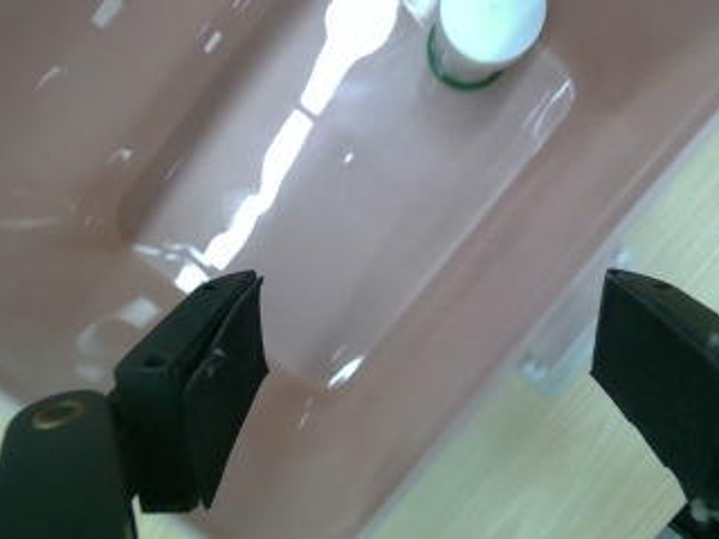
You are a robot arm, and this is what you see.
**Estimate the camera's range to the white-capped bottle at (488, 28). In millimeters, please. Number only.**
177

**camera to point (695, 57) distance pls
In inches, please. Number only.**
6.0

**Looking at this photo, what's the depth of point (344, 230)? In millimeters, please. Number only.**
242

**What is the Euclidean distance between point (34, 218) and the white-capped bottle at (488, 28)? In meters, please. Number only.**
0.189

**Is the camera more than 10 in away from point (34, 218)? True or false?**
False

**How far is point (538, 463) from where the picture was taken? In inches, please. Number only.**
10.3

